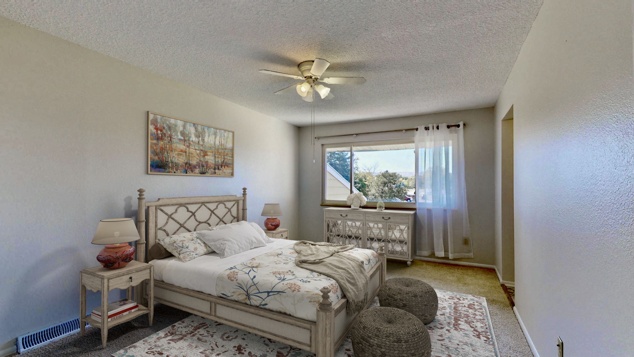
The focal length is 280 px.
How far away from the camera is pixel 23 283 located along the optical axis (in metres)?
2.26

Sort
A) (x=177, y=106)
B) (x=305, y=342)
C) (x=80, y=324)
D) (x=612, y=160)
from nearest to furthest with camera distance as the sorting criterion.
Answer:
1. (x=612, y=160)
2. (x=305, y=342)
3. (x=80, y=324)
4. (x=177, y=106)

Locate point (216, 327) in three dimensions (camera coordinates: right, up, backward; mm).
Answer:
(-956, -1415, -2648)

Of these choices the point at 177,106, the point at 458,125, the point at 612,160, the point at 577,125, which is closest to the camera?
the point at 612,160

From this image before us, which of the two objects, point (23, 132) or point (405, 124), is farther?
point (405, 124)

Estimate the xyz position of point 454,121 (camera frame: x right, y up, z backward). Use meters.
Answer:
(2.38, 0.99, -4.81)

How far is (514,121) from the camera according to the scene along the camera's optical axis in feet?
9.66

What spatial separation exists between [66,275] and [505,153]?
16.5ft

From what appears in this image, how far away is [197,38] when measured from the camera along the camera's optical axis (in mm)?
2428

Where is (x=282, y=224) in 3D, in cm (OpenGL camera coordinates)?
(-68, -90, -552)

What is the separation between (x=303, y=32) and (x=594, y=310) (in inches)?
97.6

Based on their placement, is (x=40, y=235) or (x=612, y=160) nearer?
(x=612, y=160)

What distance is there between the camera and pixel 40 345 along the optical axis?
88.4 inches

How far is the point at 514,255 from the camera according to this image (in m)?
3.01

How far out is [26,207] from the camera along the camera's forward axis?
2.28 metres

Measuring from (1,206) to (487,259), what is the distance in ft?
19.3

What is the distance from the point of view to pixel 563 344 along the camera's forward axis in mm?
1567

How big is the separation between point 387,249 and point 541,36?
3566 mm

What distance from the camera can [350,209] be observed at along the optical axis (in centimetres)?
516

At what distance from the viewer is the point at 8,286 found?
2180 mm

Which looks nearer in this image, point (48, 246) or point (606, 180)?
point (606, 180)

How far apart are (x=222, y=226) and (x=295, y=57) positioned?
2148 mm

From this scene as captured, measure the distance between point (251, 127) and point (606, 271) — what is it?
440cm
